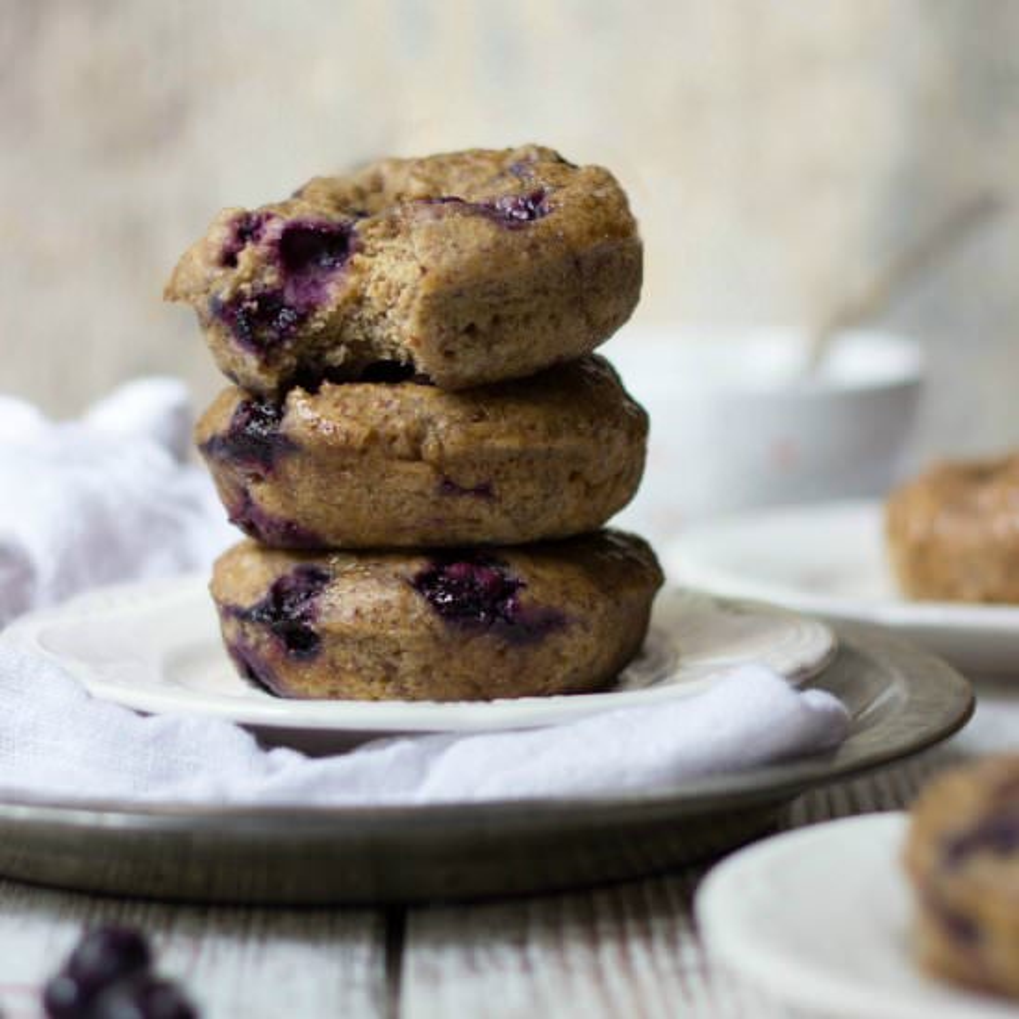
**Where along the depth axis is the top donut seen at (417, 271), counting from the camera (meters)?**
Approximately 0.485 meters.

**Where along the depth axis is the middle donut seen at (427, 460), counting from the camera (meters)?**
Approximately 0.493 meters.

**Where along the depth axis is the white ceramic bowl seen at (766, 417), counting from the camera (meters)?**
Approximately 0.797 meters.

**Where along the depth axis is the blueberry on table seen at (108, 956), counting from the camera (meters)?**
Approximately 0.403 meters.

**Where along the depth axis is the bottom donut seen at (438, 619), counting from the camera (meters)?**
Approximately 0.497 meters.

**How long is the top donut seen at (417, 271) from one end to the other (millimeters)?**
Best guess, 82 millimeters.

